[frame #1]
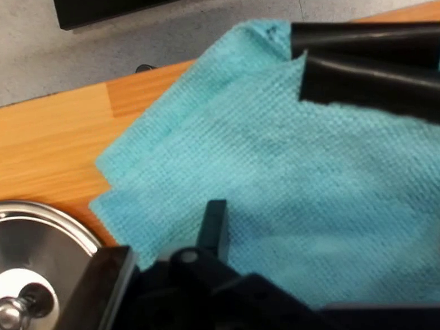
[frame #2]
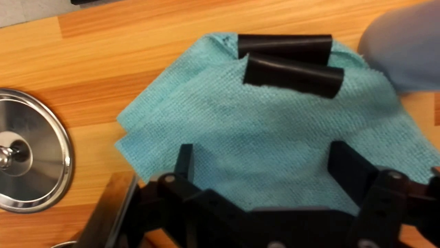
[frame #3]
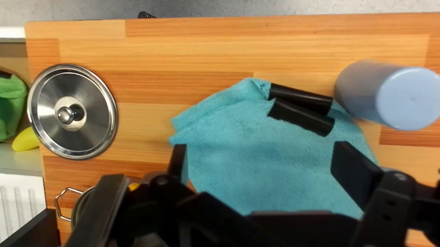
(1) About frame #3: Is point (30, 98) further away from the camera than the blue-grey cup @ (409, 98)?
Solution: yes
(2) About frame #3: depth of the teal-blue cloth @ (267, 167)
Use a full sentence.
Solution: The camera sees the teal-blue cloth @ (267, 167) at a depth of 0.251 metres.
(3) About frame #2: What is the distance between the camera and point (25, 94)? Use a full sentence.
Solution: Point (25, 94) has a depth from the camera of 0.186 metres.
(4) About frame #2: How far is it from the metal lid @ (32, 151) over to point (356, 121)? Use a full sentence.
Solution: Between the metal lid @ (32, 151) and point (356, 121), the distance is 0.230 metres.
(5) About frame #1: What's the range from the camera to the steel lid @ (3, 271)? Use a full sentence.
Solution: The image puts the steel lid @ (3, 271) at a depth of 0.208 metres.
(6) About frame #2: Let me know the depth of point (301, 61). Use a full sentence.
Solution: Point (301, 61) sits 0.144 metres from the camera.
